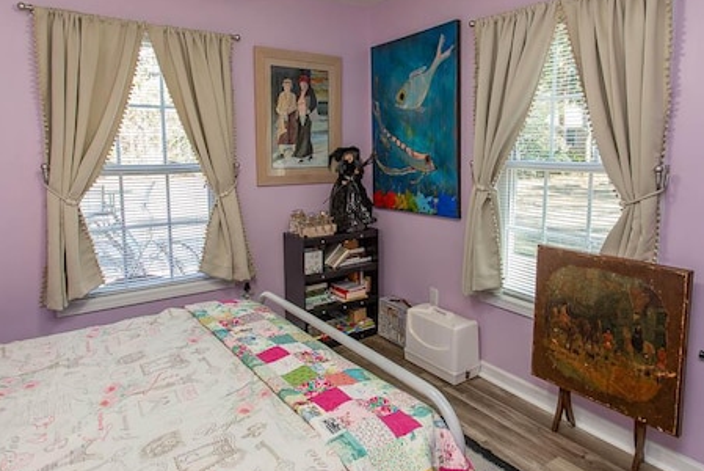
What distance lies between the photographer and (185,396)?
1.63m

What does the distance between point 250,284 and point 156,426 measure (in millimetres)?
1872

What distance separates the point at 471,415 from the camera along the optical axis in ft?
8.45

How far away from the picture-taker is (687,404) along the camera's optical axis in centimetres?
199

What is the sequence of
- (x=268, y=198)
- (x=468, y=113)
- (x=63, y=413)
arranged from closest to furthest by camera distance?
1. (x=63, y=413)
2. (x=468, y=113)
3. (x=268, y=198)

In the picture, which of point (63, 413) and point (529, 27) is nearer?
point (63, 413)

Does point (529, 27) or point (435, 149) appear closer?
point (529, 27)

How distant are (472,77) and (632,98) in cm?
101

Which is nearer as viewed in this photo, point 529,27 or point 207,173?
point 529,27

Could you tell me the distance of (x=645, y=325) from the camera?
190 cm

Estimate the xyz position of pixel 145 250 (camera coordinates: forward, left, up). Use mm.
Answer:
(2993, 1300, -84)

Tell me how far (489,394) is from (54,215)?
8.73ft

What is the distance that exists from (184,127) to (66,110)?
0.61 m

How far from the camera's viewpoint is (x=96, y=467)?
4.24 feet

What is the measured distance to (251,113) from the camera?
3149mm

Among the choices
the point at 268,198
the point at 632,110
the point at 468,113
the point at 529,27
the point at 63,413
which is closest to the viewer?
the point at 63,413

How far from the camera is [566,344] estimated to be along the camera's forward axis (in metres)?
2.22

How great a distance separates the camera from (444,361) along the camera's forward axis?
2921 mm

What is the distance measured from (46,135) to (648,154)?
9.91 ft

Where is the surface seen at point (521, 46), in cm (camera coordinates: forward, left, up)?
(239, -93, 103)

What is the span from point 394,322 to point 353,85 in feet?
6.10

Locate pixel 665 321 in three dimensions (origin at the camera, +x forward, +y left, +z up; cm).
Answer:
(184, -128, -34)

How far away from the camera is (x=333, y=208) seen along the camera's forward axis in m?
3.51
